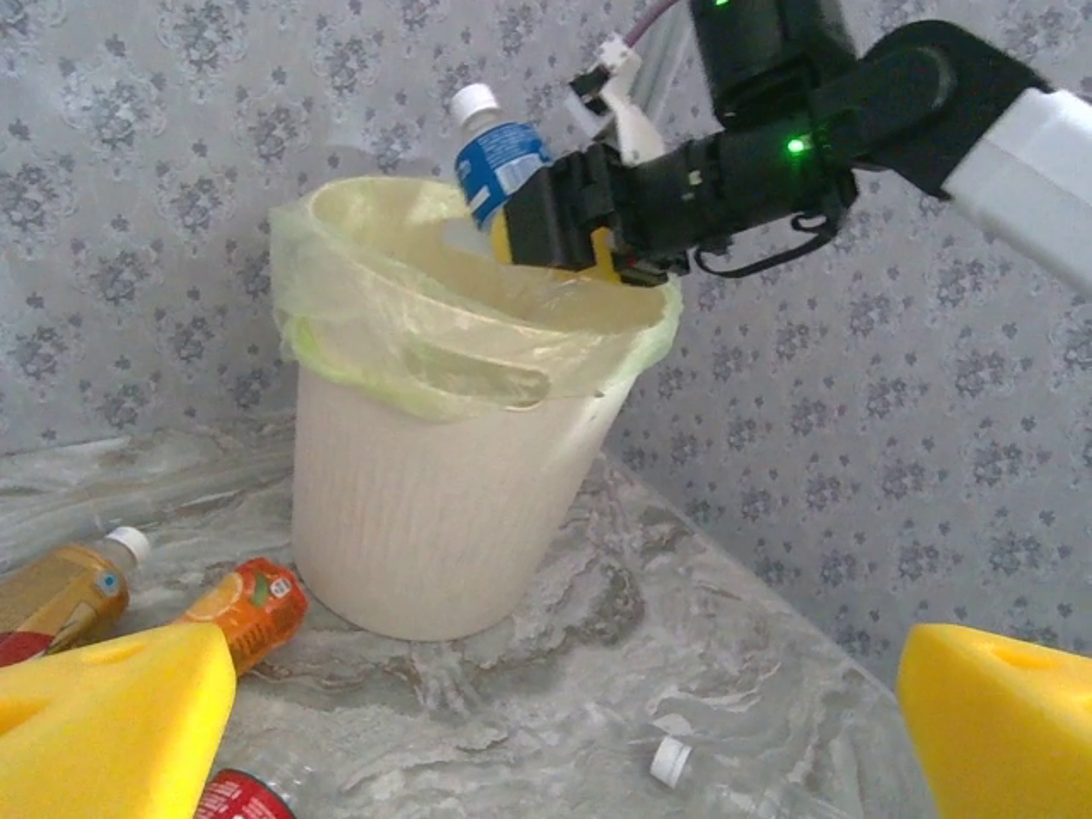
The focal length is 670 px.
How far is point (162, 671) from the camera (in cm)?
7.9
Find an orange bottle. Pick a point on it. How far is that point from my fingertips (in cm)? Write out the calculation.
Where the fingertips would meet: at (563, 662), depth ≈ 9.3 cm
Orange bottle: at (260, 604), depth ≈ 45.5 cm
Forward = object depth − fingertip depth = 45.5 − 9.3 = 36.2 cm
Right of the fingertips ≈ -20.2 cm
Down from the fingertips ≈ 9.8 cm
Distance = √(forward² + right² + down²) = √(36.2² + (-20.2)² + 9.8²) = 42.6 cm
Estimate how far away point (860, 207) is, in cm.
67.3
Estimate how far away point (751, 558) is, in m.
0.82
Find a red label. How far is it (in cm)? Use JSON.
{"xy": [232, 794], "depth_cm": 35.0}
